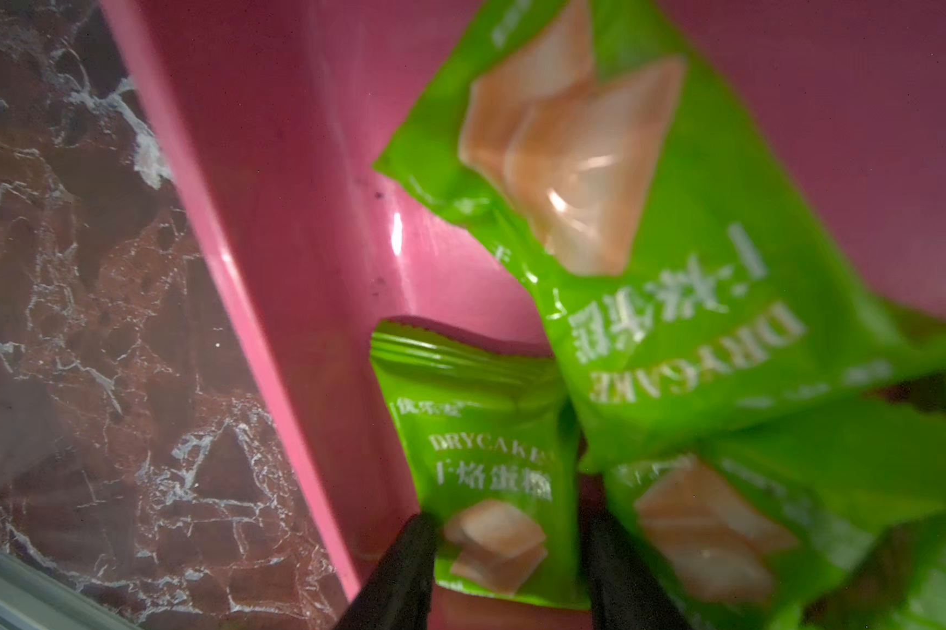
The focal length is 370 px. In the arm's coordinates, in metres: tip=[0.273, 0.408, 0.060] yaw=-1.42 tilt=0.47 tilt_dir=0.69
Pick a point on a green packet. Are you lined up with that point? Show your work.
Green packet: at (480, 407)
Spot straight below the gripper: (511, 531)
Gap right in the image ≈ -0.003 m
Gap up in the image ≈ 0.035 m
Image right, in the arm's axes = (cos(yaw), sin(yaw)) = (cos(-1.42), sin(-1.42)) = (0.150, -0.989)
Image up, in the arm's axes = (-sin(yaw), cos(yaw)) = (0.989, 0.150)
Move = gap right × image right + gap up × image up = -0.003 × (0.150, -0.989) + 0.035 × (0.989, 0.150) = (0.034, 0.008) m
Goal = tip + move = (0.273, 0.408) + (0.034, 0.008) = (0.307, 0.416) m
Length of the move = √(0.034² + 0.008²) = 0.035 m
Lined up (within 0.02 m)? 0.035 ≥ 0.02, so no
